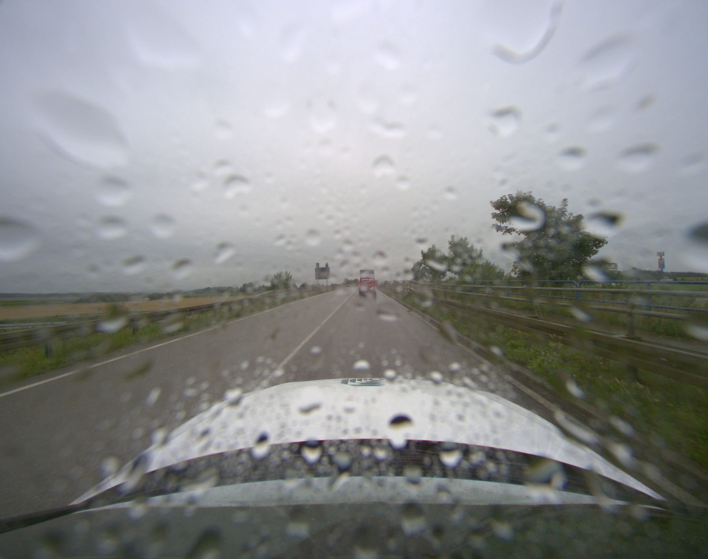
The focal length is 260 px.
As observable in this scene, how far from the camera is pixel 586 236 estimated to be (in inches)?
506

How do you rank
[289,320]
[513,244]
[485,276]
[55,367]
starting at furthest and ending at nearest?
1. [485,276]
2. [513,244]
3. [289,320]
4. [55,367]

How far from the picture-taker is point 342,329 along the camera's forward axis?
27.1ft

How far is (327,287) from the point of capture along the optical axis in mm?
43792

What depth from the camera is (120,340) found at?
6.53 m

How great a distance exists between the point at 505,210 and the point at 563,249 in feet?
12.1

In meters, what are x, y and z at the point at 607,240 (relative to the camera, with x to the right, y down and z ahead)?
(12.03, -1.77, 12.82)

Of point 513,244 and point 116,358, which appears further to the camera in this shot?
point 513,244

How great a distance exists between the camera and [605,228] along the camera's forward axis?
40.0ft

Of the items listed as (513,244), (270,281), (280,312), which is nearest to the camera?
(280,312)

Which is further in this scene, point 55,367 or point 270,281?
point 270,281

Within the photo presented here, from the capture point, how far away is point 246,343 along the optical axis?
6442 millimetres

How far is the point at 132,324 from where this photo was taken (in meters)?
6.86

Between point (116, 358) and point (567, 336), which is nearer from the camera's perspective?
point (567, 336)

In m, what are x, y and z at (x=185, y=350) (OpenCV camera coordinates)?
(-3.82, 1.58, 5.84)

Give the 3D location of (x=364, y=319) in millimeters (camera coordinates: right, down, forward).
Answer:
(205, 1576, 10171)

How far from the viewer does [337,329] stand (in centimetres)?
825

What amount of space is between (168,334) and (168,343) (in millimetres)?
1531

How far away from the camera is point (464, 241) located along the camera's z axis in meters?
26.4

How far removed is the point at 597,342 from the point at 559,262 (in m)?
12.4

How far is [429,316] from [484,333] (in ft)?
13.7

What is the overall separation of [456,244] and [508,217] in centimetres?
1204

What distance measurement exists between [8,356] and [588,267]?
20.7 meters
